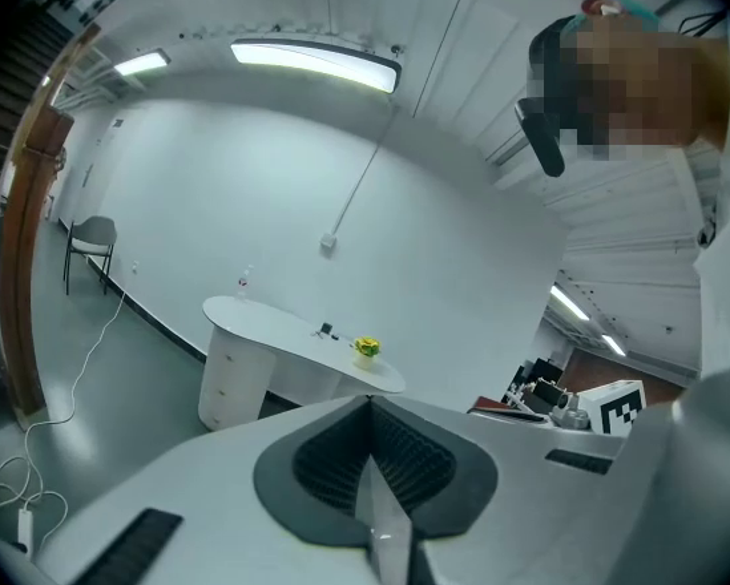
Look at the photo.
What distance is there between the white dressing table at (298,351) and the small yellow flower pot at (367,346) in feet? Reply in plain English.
Close to 1.1 ft.
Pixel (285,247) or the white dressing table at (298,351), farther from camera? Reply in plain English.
Pixel (285,247) is the farther one.
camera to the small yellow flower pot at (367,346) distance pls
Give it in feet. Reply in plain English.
Estimated at 3.3 ft.
